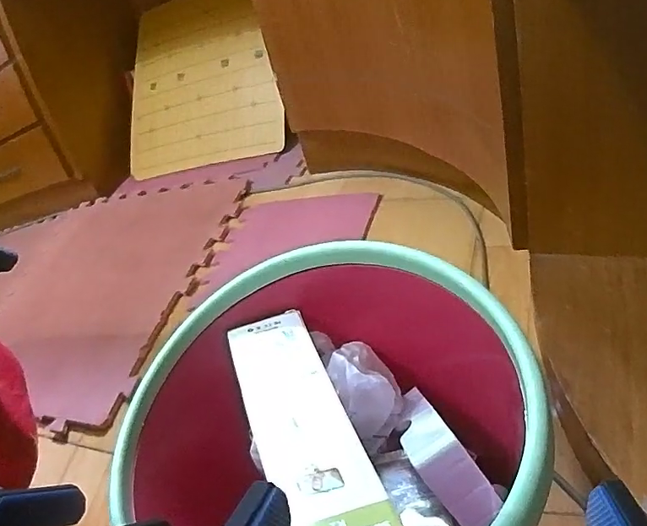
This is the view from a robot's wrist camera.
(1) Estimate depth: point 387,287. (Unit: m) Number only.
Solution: 0.349
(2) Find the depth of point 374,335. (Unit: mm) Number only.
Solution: 371
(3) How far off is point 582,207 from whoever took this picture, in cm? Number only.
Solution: 44.4
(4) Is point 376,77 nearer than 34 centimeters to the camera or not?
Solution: no
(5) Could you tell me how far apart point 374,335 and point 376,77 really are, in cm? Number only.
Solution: 47.0
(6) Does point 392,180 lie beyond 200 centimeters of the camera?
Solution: no
